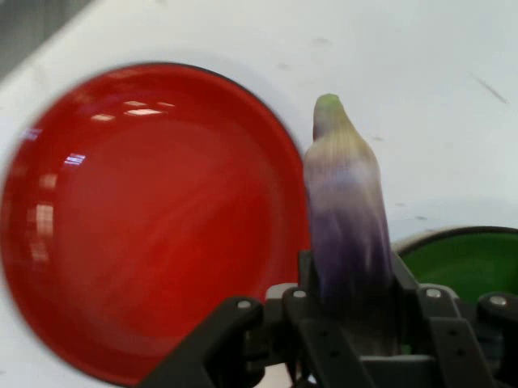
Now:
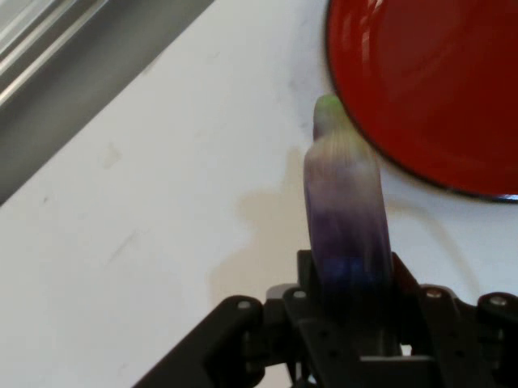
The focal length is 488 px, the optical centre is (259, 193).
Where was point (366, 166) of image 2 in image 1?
moved
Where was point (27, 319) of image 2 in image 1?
out of view
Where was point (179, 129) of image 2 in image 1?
out of view
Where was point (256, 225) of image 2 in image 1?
out of view
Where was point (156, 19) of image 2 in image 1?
out of view
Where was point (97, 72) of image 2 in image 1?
out of view
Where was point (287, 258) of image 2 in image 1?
out of view
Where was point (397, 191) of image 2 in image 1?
[57, 368]
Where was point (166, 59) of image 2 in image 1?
out of view
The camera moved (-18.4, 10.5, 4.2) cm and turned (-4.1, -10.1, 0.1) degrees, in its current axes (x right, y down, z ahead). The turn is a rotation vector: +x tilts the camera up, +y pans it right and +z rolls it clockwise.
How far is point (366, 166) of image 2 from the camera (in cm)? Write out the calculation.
Match in image 1: it moved, so can't triangulate
Depth ≈ 15.4 cm
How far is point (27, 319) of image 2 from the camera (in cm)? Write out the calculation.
Match in image 1: out of view, so can't triangulate
Depth ≈ 40.8 cm
